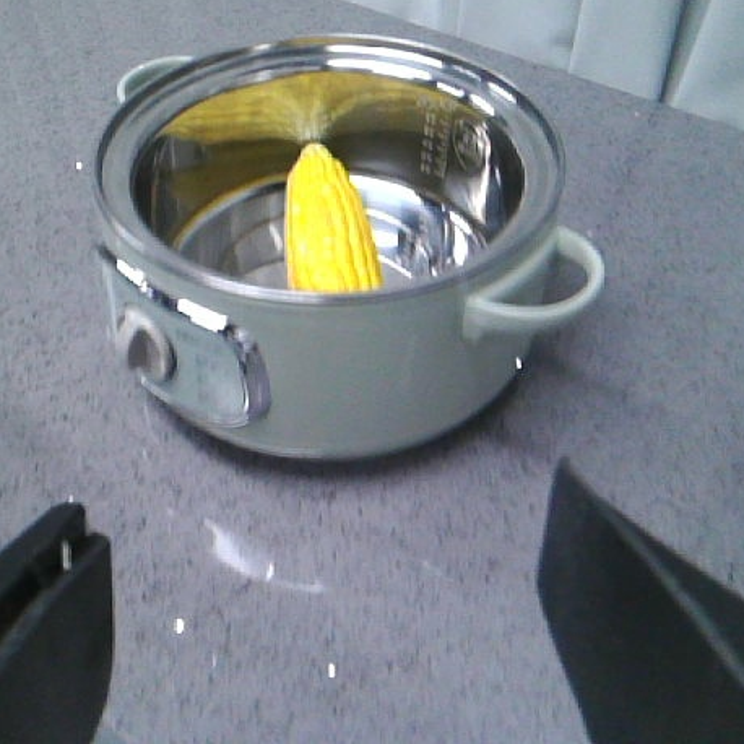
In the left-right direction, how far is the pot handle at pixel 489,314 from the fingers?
right 7.5 centimetres
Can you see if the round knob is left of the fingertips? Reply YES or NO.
YES
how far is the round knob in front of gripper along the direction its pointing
25.2 centimetres
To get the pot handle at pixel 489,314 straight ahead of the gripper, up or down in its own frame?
down
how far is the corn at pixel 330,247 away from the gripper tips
31.0 centimetres
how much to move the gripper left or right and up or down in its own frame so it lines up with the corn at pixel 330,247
right 0.8 centimetres, down 3.2 centimetres
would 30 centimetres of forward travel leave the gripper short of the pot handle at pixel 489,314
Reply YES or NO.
NO
